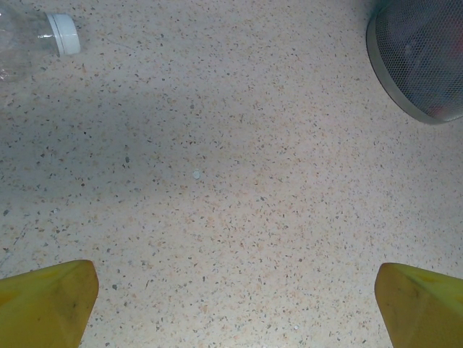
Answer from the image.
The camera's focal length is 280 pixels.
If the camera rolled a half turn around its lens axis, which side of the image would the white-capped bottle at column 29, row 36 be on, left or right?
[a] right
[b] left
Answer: a
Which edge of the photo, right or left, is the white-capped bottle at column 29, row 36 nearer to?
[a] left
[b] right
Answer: a
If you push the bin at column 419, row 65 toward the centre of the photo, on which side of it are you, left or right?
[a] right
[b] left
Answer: a
